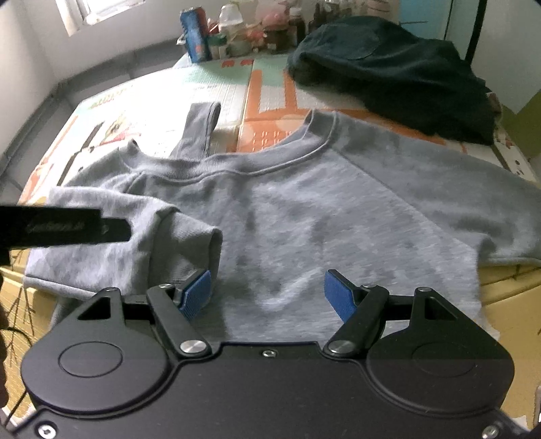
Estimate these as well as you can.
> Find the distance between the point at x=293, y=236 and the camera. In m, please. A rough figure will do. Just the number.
0.26
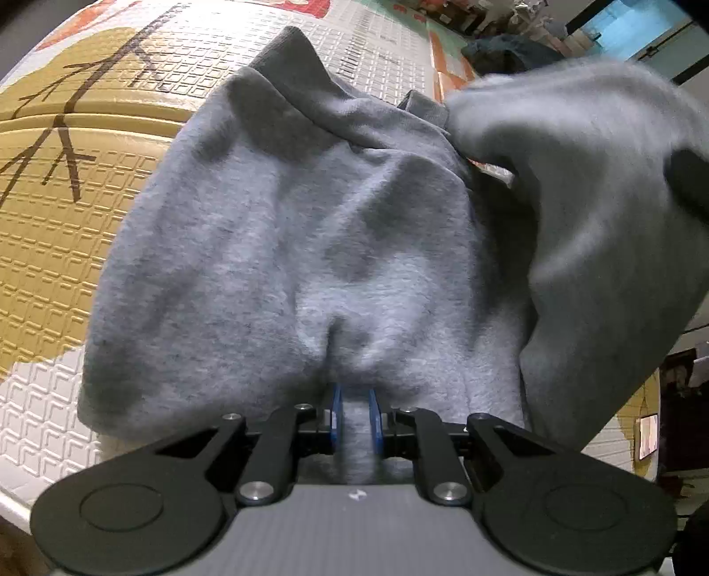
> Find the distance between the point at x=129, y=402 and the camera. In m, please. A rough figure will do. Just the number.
0.10
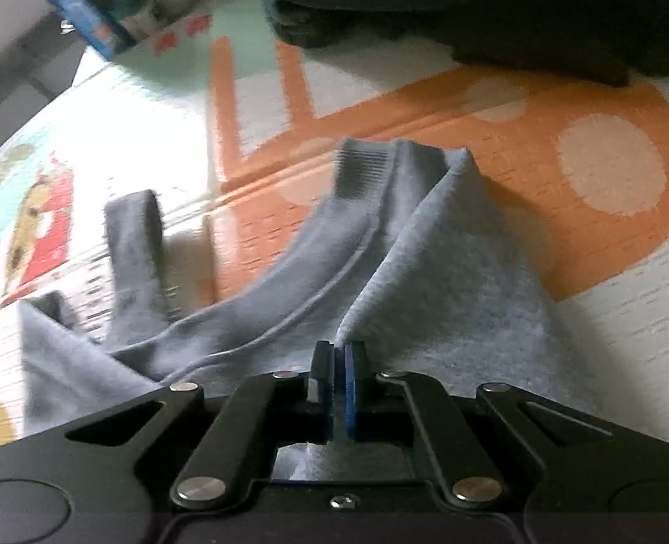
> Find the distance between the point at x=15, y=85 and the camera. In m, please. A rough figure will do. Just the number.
1.17
